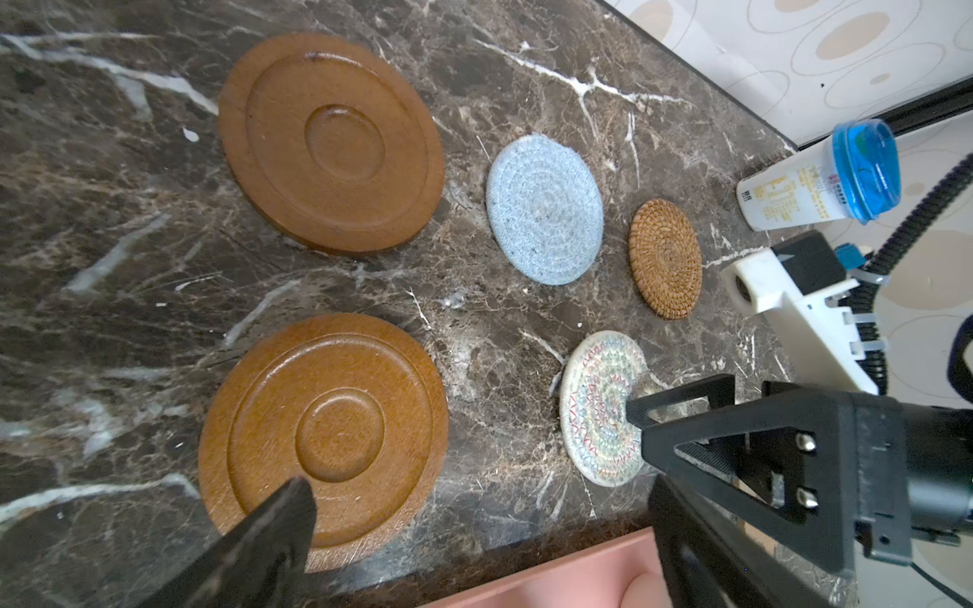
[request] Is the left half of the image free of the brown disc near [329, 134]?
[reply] no
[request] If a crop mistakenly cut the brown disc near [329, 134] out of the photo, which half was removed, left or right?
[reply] left
